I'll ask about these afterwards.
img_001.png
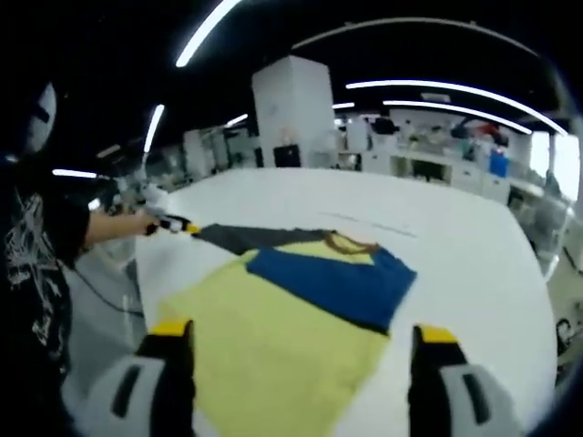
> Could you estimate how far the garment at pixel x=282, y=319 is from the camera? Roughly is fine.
approx. 27 cm
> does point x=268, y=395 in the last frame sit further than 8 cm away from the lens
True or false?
true
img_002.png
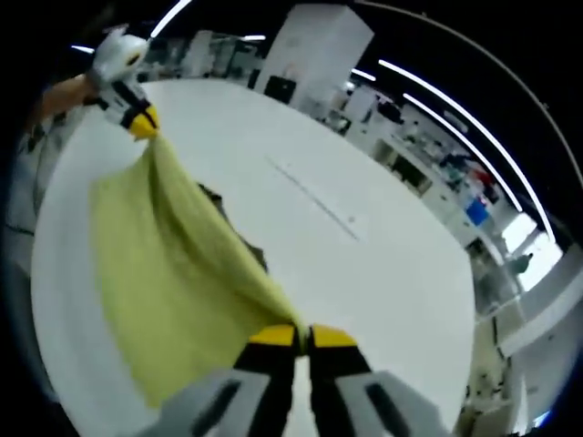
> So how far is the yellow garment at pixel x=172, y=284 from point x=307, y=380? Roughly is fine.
approx. 17 cm
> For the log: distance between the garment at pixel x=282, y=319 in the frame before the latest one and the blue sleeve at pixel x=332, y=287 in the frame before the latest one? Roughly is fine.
approx. 10 cm
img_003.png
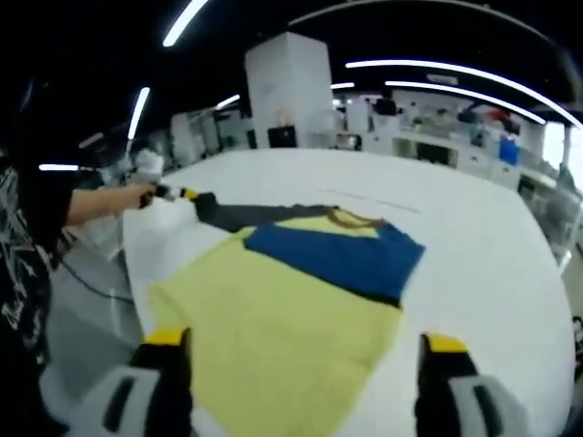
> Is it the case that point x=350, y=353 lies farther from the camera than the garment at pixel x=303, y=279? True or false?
false
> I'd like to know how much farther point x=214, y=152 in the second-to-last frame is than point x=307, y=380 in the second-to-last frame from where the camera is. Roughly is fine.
approx. 21 cm
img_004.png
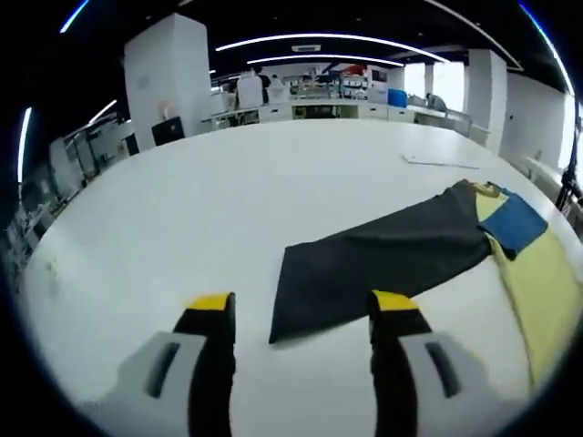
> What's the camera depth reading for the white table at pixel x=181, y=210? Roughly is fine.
approx. 29 cm
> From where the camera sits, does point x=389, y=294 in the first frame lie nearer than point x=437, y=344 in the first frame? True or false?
false
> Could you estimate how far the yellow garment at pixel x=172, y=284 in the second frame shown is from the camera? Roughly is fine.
approx. 15 cm
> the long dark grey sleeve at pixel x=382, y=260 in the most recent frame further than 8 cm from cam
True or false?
true
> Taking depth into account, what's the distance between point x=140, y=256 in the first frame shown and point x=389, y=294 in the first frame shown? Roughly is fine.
approx. 74 cm
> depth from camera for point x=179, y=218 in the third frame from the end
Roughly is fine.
approx. 16 cm
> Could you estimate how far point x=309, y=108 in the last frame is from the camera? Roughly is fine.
approx. 285 cm
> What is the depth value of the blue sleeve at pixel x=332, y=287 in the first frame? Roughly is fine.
approx. 32 cm
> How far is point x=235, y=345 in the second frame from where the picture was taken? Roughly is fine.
approx. 13 cm
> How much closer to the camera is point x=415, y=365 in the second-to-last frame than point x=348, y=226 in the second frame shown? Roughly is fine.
23 cm
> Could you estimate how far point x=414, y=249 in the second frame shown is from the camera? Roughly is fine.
approx. 42 cm
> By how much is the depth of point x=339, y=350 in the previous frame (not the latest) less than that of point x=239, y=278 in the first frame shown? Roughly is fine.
19 cm
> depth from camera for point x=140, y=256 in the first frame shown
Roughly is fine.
approx. 50 cm
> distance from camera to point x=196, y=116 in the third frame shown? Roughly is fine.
approx. 453 cm
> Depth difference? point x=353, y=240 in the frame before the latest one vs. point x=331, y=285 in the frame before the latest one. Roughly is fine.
approx. 8 cm
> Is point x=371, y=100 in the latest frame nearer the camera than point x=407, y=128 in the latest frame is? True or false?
false
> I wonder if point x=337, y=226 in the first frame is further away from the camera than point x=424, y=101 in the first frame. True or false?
false
